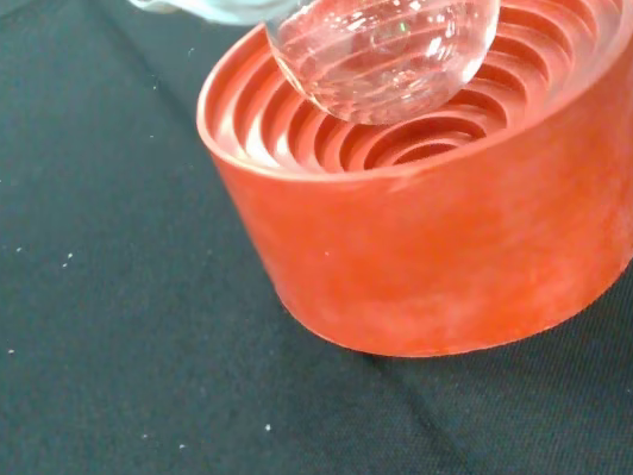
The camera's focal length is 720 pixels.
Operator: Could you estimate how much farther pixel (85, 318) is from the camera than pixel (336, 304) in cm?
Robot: about 4.6 cm
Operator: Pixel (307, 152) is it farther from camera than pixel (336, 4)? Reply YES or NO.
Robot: YES
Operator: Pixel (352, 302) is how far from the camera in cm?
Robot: about 15.1 cm
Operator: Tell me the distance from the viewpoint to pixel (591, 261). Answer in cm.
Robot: about 14.8 cm
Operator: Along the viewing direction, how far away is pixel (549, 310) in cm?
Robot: about 15.0 cm
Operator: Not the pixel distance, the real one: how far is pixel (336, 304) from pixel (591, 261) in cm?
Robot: about 5.2 cm
